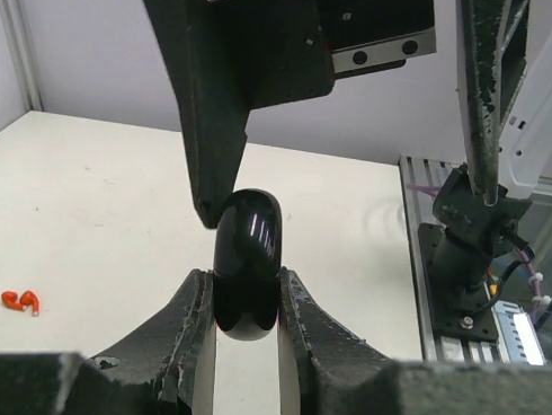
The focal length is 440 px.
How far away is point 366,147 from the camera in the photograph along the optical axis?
83.9 centimetres

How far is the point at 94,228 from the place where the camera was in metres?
0.575

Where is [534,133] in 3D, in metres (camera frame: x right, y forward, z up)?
(0.246, 0.437, 0.070)

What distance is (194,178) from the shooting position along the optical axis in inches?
5.82

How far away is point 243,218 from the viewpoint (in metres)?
0.130

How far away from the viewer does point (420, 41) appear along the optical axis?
18.5 centimetres

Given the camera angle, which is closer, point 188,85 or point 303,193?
point 188,85

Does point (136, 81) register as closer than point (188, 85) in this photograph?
No

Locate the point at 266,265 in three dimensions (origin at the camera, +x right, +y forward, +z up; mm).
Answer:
(-3, 126, -17)

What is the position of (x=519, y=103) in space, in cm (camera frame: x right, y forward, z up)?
(23.6, 44.4, 10.1)

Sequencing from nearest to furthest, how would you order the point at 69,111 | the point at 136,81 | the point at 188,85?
the point at 188,85, the point at 136,81, the point at 69,111

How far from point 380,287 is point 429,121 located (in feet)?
1.241

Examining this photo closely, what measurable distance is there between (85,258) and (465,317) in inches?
17.88

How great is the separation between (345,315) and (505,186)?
21.2cm

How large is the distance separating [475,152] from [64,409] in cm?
11.9

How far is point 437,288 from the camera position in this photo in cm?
54.2

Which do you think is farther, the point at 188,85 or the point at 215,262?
the point at 188,85

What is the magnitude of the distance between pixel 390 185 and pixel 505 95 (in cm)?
59.0

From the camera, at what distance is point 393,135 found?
0.819m

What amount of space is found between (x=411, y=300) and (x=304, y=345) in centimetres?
48.2

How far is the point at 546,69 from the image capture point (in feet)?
1.394

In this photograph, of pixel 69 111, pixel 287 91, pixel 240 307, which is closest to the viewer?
pixel 240 307

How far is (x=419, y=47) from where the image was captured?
7.31 inches
